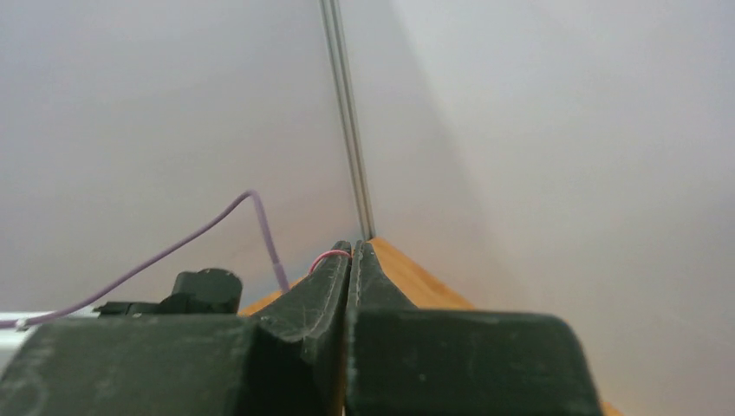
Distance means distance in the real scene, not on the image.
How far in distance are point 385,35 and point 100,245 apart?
68.6 centimetres

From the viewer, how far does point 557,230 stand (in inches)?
21.86

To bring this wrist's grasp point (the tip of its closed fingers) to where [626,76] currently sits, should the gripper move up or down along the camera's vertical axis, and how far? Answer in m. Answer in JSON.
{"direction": "up", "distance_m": 0.159}

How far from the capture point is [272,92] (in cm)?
80.1

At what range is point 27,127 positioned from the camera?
600 millimetres

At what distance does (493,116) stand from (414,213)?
0.344 metres

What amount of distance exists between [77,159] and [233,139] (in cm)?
27.6

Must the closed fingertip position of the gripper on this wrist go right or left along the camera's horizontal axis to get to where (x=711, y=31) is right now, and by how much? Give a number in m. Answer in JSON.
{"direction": "right", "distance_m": 0.319}

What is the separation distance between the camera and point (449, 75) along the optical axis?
1.994 feet

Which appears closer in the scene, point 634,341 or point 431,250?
point 634,341

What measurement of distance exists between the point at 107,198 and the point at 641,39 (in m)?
0.852

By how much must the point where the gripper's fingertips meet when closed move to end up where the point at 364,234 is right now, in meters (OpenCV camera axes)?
(0.008, 0.066, 0.943)

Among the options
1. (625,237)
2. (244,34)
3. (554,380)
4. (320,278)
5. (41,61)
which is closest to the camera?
(554,380)

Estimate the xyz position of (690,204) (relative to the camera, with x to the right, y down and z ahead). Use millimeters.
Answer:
(354, -2, 399)

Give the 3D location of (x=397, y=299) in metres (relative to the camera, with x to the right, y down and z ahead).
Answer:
(0.008, 0.022, 0.088)

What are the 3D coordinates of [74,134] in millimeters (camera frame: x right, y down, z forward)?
(-500, -123, 638)

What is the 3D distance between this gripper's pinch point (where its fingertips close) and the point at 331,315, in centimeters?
6.9

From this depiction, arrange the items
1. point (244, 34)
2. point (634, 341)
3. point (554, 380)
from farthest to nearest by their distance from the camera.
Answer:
point (244, 34)
point (634, 341)
point (554, 380)

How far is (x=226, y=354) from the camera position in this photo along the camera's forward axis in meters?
0.032

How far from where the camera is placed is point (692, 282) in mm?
428

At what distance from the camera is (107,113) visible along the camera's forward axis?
0.652 m

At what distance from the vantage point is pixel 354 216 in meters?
1.062

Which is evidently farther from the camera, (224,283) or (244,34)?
(244,34)

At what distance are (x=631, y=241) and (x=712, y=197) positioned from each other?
105 mm

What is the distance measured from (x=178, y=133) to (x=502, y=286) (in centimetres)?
69.7

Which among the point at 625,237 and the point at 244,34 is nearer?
the point at 625,237

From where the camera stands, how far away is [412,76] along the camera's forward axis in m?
0.683
